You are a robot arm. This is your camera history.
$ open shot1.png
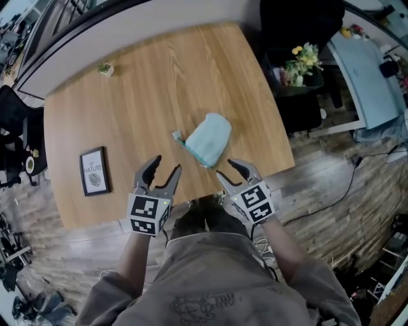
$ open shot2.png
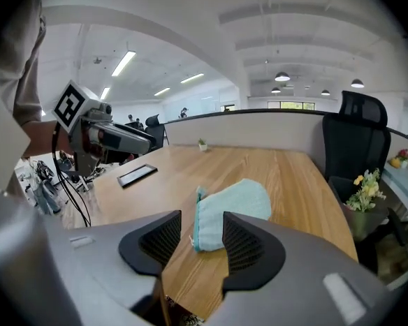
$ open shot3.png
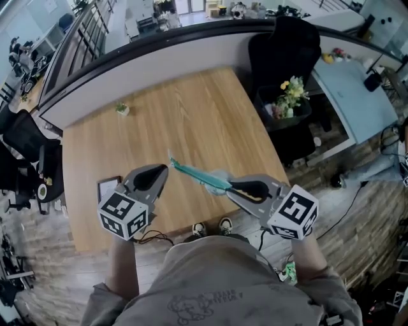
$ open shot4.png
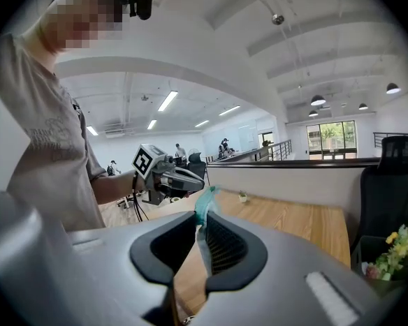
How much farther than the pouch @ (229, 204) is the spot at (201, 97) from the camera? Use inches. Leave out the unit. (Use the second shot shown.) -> 189.4
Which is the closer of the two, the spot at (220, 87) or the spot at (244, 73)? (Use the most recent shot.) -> spot at (220, 87)
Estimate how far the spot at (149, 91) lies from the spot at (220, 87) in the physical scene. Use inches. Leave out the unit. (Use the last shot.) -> 113.1
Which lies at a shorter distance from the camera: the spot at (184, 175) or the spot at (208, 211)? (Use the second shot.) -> spot at (208, 211)
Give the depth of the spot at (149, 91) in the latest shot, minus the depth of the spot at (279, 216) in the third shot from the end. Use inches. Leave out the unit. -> 108.3
